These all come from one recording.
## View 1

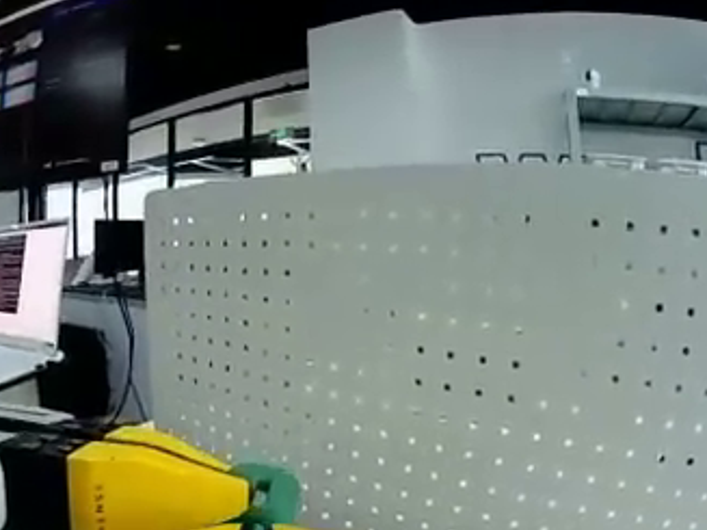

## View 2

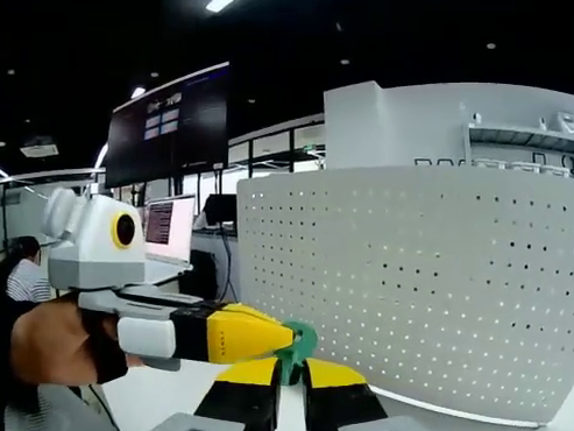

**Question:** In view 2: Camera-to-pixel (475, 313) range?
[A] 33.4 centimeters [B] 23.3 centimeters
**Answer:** B

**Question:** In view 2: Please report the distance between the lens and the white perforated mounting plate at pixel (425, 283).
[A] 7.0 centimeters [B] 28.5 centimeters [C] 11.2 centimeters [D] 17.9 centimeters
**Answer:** B

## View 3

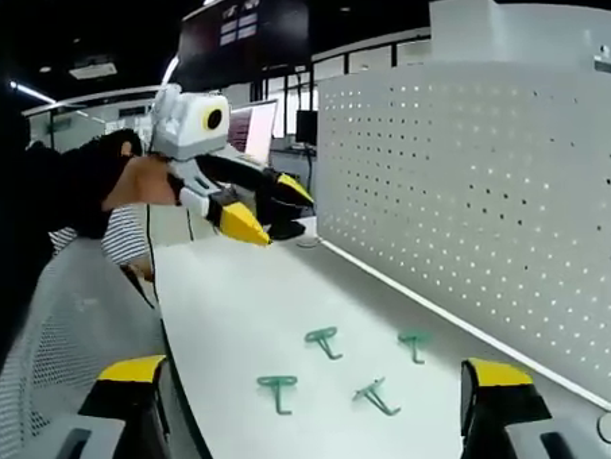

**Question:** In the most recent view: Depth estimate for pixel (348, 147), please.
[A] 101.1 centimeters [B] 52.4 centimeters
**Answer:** B

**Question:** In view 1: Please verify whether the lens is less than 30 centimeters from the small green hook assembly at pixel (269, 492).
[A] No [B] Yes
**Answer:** B

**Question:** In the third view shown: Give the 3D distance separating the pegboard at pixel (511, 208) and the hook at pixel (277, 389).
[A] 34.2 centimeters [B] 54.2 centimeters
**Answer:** A

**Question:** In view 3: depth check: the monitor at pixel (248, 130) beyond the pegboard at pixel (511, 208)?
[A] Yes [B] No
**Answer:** A

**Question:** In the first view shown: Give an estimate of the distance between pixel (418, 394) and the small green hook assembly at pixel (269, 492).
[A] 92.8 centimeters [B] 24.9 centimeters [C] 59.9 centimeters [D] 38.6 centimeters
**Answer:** B

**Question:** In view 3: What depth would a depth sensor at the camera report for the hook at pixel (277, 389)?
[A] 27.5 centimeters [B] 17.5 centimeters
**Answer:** A

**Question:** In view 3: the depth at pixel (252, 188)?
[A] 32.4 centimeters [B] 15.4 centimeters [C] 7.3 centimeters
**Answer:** A

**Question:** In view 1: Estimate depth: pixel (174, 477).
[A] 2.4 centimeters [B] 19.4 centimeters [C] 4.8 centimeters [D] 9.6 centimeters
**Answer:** D

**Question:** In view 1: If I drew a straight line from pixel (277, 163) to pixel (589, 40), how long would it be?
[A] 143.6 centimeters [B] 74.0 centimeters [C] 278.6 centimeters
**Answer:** C

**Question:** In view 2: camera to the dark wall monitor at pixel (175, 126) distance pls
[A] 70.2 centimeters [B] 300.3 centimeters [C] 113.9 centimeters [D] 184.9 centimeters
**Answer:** A

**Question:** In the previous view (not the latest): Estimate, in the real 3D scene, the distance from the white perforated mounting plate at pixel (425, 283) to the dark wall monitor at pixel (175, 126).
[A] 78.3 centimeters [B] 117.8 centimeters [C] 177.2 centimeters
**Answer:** A

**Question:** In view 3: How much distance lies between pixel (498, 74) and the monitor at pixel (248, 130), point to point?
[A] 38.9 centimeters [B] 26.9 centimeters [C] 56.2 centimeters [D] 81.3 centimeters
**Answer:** D

